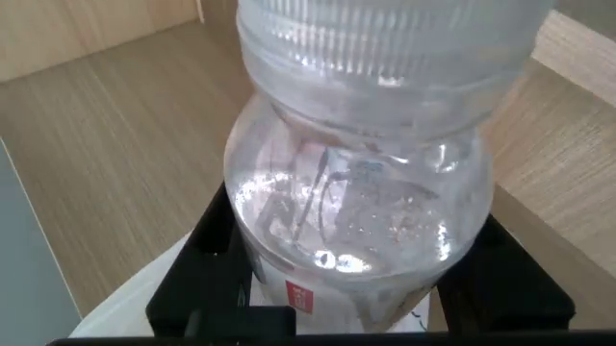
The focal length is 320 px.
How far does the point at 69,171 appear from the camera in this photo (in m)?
0.295

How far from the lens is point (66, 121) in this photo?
32.7cm

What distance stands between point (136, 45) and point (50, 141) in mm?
166

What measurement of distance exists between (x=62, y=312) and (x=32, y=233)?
0.258 ft

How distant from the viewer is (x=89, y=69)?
37.1 cm

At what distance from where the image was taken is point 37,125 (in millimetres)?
320

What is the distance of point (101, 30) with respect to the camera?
0.407 metres

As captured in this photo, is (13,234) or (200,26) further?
(200,26)

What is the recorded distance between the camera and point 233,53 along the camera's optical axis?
0.411 m

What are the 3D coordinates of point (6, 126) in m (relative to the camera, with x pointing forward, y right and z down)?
(0.316, -0.306, -0.043)

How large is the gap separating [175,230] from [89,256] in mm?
70

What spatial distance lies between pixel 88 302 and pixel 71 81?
26.0 cm

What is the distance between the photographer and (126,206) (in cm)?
28.2

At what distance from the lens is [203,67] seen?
391 mm

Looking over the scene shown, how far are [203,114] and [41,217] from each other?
17.6cm

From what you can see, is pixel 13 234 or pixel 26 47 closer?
pixel 13 234

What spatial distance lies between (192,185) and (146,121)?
99 millimetres

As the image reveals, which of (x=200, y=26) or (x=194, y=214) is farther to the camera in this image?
(x=200, y=26)

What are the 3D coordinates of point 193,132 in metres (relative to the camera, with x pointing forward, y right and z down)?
(0.335, -0.119, -0.040)

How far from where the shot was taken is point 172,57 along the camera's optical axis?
396mm

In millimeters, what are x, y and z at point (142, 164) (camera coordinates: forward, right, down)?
(307, -160, -4)
